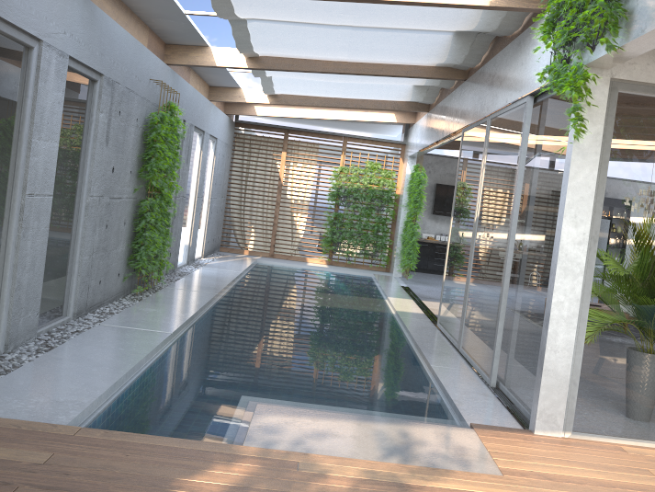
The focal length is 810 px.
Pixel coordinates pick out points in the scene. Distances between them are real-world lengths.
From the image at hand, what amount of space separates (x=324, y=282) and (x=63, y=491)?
12.0 m

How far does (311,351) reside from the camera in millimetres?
8591

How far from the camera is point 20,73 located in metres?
6.25

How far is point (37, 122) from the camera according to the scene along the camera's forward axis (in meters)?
6.53

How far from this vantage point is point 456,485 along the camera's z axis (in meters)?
4.65

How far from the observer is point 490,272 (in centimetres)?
821

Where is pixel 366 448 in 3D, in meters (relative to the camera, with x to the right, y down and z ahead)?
(0.24, 1.27, 5.16)

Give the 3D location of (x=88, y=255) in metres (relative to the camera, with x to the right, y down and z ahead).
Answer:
(-2.46, 0.09, 8.48)

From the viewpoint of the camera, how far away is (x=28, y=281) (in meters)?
6.83

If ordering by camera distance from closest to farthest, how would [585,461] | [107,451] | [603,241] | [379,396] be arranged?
1. [107,451]
2. [585,461]
3. [603,241]
4. [379,396]

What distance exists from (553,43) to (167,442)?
380 cm

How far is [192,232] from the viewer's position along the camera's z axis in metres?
15.1

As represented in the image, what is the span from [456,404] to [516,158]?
2422 mm

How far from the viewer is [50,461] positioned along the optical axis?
4.27 m

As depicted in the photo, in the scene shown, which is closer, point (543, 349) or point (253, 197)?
point (543, 349)

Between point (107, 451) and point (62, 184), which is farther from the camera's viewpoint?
point (62, 184)

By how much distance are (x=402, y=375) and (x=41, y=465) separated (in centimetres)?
433

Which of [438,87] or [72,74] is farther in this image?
[438,87]

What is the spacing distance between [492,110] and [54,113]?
15.3 ft

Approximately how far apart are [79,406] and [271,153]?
48.6ft

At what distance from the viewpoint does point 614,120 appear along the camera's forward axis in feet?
19.2

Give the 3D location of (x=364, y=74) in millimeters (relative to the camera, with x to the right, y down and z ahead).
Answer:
(515, -2392, 11341)

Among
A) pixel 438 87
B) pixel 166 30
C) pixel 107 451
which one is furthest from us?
pixel 438 87
